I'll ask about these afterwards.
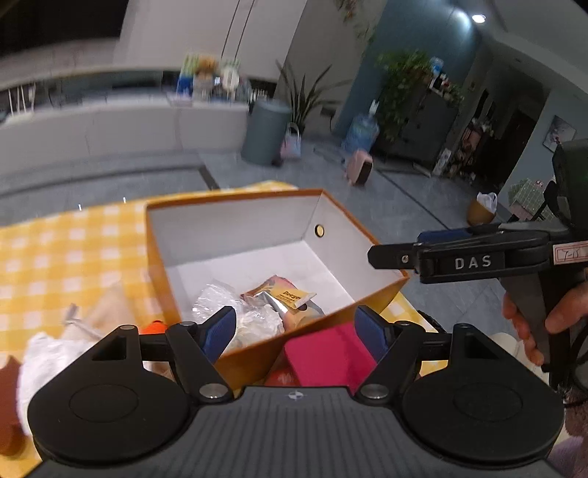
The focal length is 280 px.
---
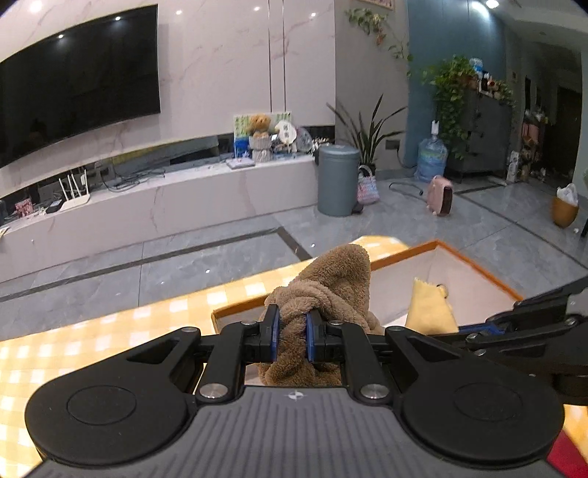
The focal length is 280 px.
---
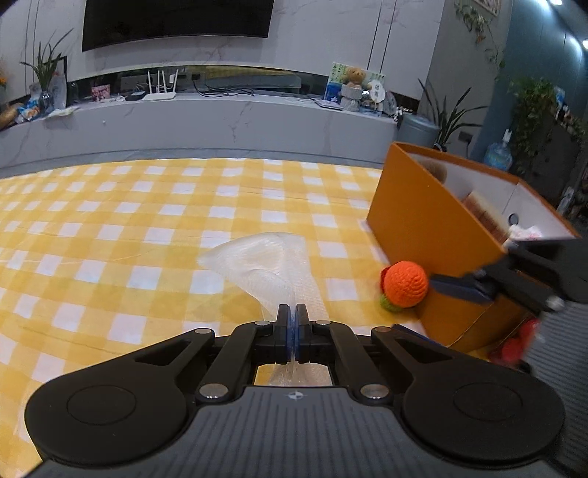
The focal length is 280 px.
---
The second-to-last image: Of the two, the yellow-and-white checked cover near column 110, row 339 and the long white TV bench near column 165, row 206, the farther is the long white TV bench.
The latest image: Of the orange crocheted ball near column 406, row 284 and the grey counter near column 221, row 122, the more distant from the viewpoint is the grey counter.
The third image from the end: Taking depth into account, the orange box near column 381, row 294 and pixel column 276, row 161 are 153 cm apart.
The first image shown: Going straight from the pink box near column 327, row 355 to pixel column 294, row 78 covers 199 cm.
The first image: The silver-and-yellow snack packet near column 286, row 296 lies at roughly 35 cm from the camera.
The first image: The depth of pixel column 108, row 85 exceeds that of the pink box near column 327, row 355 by 91 cm.
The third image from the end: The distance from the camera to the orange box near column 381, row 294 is 32 cm.
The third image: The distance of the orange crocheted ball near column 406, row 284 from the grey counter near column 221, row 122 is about 146 cm.
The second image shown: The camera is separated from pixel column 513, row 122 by 218 cm.
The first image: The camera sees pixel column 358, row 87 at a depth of 210 cm.
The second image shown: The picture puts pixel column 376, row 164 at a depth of 211 cm.
